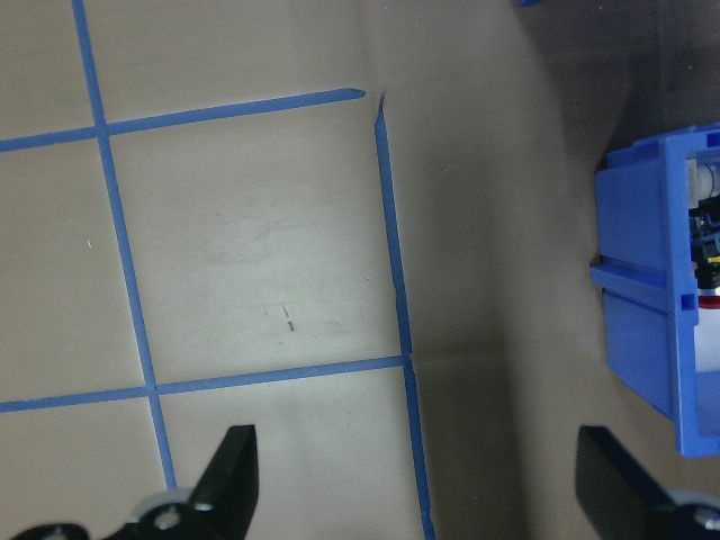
Operator: Say how far point [360, 23] is from point [209, 342].
[A] 12.0 in
[B] 19.0 in
[C] 7.6 in
[D] 30.0 in
Robot: A
Operator: Measure point [646, 227] to point [537, 351], straight line.
[A] 6.1 in
[B] 11.1 in
Robot: A
Operator: Compute the depth of point [646, 227] in camera coordinates.
[A] 13.8 in
[B] 9.0 in
[C] 21.3 in
[D] 5.8 in
Robot: A
Operator: Find the distance between point [417, 21] and the camera.
[A] 16.8 in
[B] 3.6 in
[C] 36.2 in
[D] 7.8 in
Robot: A
Operator: What's the range from the camera to point [275, 273]?
[A] 6.9 in
[B] 18.1 in
[C] 11.1 in
[D] 29.5 in
Robot: B
Operator: Work out how far point [102, 392] is from point [275, 273].
[A] 12.4 in
[B] 7.8 in
Robot: B
Operator: What's the camera's distance to point [360, 23]?
[A] 7.9 in
[B] 5.4 in
[C] 16.9 in
[D] 11.5 in
Robot: C
Operator: Please report the distance between the lens and point [537, 351].
[A] 18.2 in
[B] 11.6 in
[C] 28.6 in
[D] 7.4 in
Robot: A
